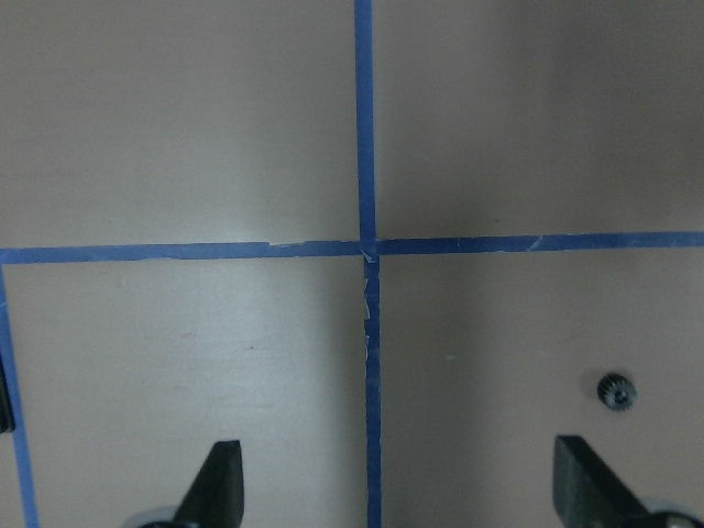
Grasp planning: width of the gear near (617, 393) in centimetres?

2.4 cm

